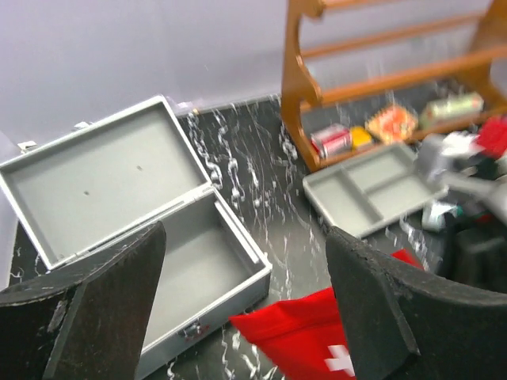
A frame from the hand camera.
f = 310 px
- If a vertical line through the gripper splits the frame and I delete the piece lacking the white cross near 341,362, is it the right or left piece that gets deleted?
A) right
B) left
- B) left
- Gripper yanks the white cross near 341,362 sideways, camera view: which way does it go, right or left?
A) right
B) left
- B) left
